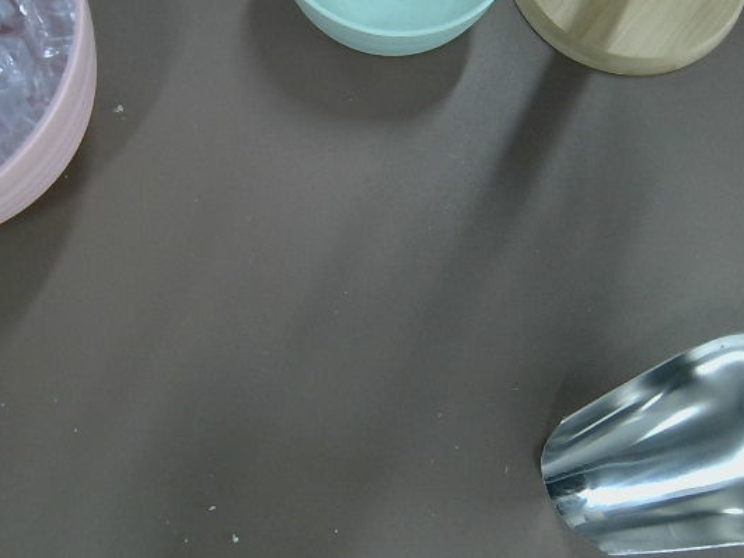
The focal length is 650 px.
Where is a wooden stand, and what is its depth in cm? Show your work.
Position in the image: (622, 7)
Edges: (520, 9), (741, 9)
Span in the image = 741 - 520 = 221 px
Real span ≈ 13.4 cm
Depth = focal length · real span / span in the image = 650 · 13.4 / 221 = 39.4 cm
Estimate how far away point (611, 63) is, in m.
0.39
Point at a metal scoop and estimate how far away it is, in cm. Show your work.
Position in the image: (678, 461)
Edges: (665, 362), (684, 550)
Span in the image = √((684 - 665)² + (550 - 362)²) = 189 px
Real span ≈ 9.2 cm
Depth = focal length · real span / span in the image = 650 · 9.2 / 189 = 31.6 cm
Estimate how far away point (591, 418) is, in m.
0.33
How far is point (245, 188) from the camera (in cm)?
37.0
